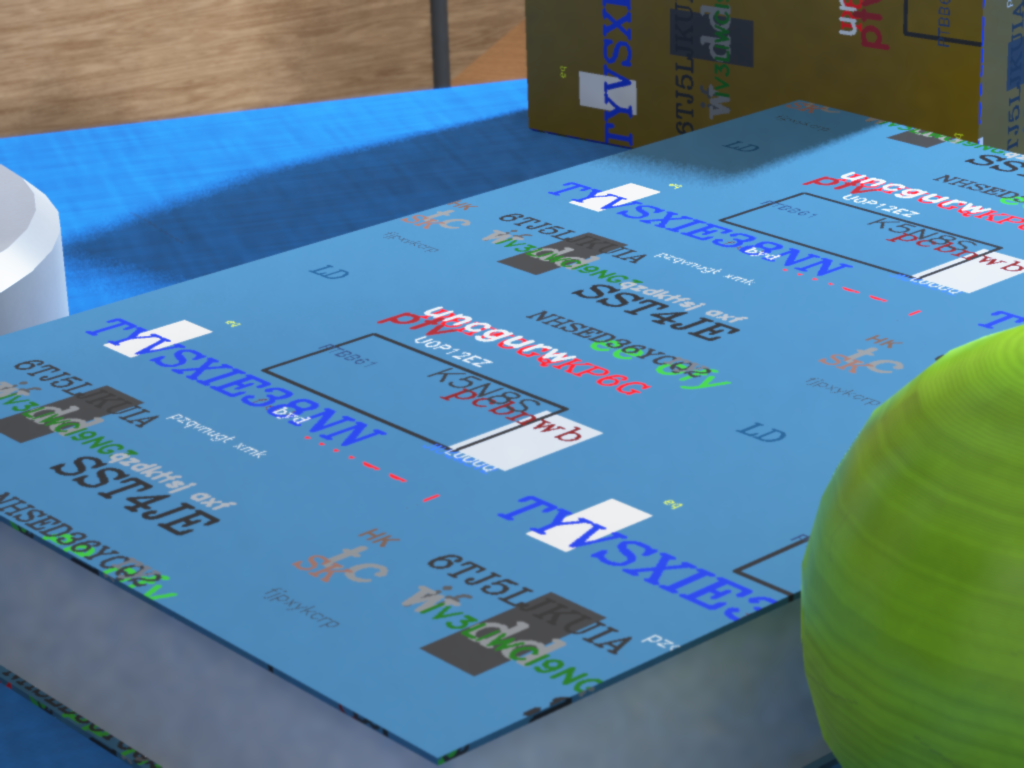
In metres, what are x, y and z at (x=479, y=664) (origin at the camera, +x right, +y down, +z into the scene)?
(-0.004, 0.034, 0.321)

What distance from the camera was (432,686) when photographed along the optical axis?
316mm

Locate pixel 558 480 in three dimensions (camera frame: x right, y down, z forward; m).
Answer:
(0.007, 0.014, 0.371)

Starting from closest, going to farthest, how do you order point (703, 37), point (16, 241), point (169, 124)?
point (16, 241)
point (703, 37)
point (169, 124)

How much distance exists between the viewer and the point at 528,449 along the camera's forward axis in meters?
0.382

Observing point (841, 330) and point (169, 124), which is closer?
point (841, 330)

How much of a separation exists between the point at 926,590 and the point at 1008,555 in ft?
0.034

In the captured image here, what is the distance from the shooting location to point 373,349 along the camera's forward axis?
1.384 feet

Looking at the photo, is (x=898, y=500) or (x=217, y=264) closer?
(x=898, y=500)

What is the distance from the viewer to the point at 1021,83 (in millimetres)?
569

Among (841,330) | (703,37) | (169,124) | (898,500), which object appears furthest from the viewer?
(169,124)

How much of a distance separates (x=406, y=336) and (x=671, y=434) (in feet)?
0.196

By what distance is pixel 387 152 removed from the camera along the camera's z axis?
62.3 cm

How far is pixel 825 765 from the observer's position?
0.350 meters

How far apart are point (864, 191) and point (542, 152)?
0.467 ft

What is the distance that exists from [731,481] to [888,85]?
0.220m

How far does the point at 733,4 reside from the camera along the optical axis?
587 millimetres

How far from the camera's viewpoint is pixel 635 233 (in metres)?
0.472

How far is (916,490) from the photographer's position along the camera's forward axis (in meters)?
0.293

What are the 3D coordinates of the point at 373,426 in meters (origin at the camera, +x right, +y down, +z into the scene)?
(-0.021, 0.006, 0.392)

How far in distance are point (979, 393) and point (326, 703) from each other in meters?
0.087

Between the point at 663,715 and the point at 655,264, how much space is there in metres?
0.143

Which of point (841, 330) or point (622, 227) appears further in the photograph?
point (622, 227)
